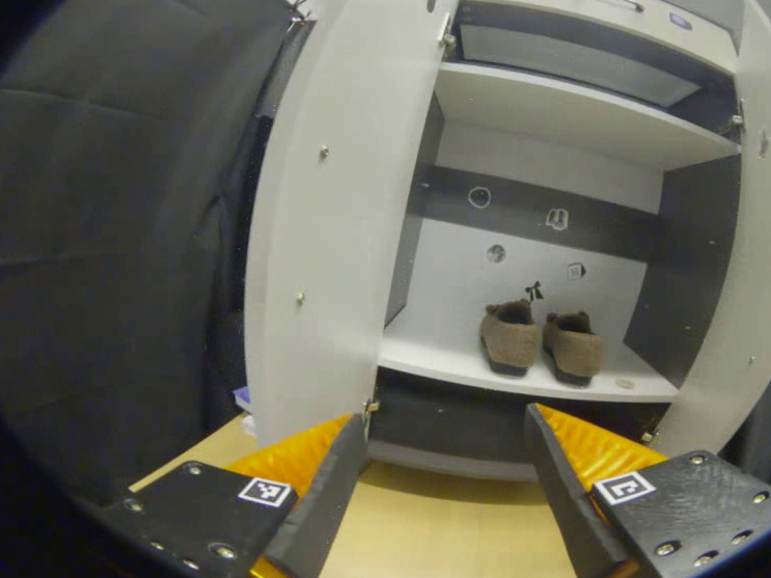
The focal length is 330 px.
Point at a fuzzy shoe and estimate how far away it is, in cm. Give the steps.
Location: (510, 329)
Opposite edges: (480, 338), (539, 338)
Size in the image = 539 − 480 = 59 px
Real size ≈ 8.3 cm
Depth = focal length × real size ÷ size in the image = 330 × 8.3 ÷ 59 = 46.4 cm
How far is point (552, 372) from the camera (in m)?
0.435
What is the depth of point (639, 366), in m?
0.475
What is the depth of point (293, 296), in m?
0.184
